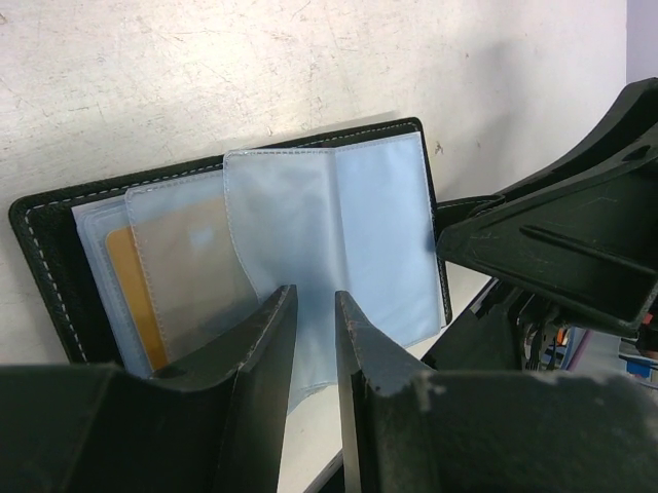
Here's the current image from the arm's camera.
[request] For this image, is pixel (632, 248) less than 30cm away from the camera? Write 1 for yes and 0 for no.
[reply] 1
[request] Which of pixel (334, 354) or pixel (250, 177) is the shorter distance from the camera?
[reply] Should be pixel (250, 177).
[request] how far away is pixel (94, 216) from the camera in this shot
[reply] Around 10.7cm.
[request] Measure the straight-line distance from pixel (250, 177) to pixel (334, 354).
[reply] My estimate is 8.1cm.
